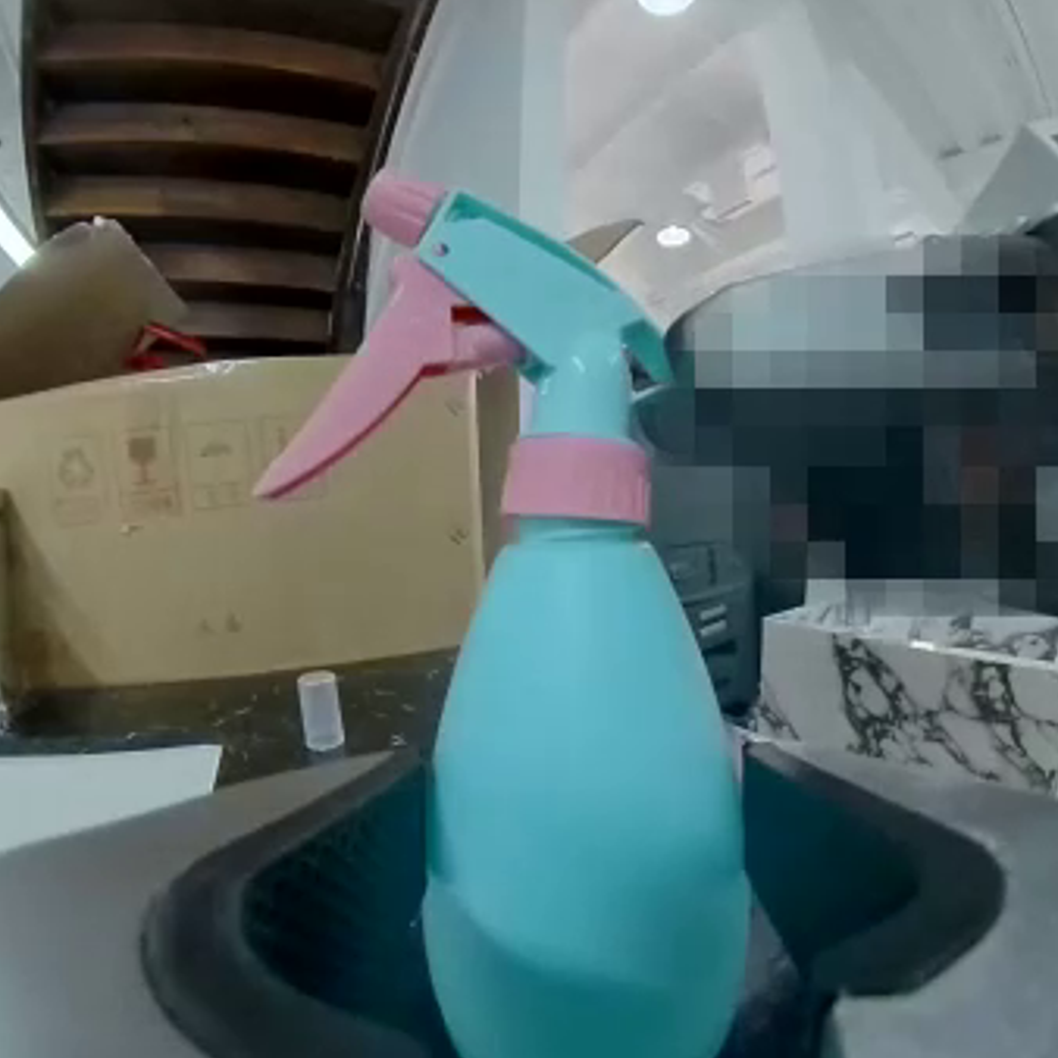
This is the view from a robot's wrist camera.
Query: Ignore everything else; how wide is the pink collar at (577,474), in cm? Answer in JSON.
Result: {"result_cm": 1.4}
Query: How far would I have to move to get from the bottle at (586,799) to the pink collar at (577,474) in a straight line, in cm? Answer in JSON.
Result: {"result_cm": 5.4}
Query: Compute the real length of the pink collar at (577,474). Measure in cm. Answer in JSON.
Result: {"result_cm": 2.6}
